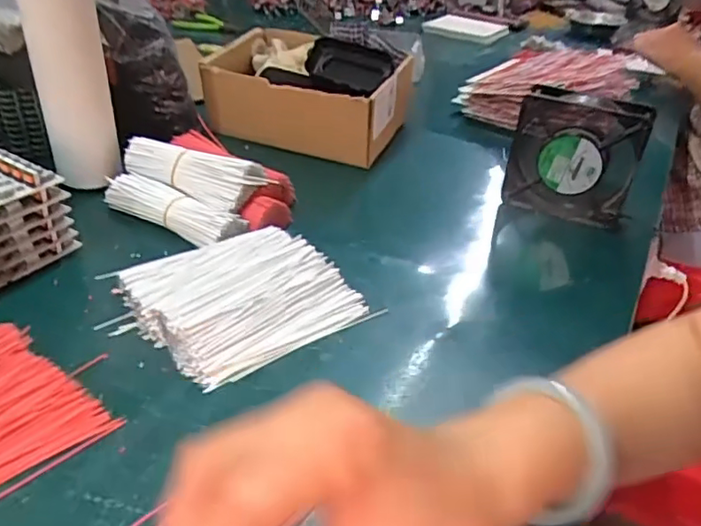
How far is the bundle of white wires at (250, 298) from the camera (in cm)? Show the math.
Edges: (94, 328), (328, 259)
True size ≈ 19.3 cm
Size in the image = √((328 − 94)² + (328 − 259)²) = 244 px
Focal length ≈ 600 px
Distance from the camera = focal length × true size ÷ size in the image = 600 × 19.3 ÷ 244 = 47.5 cm
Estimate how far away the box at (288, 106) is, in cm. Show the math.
Edges: (199, 70), (406, 115)
True size ≈ 25.7 cm
Size in the image = √((406 − 199)² + (115 − 70)²) = 212 px
Distance from the camera = focal length × true size ÷ size in the image = 600 × 25.7 ÷ 212 = 72.7 cm
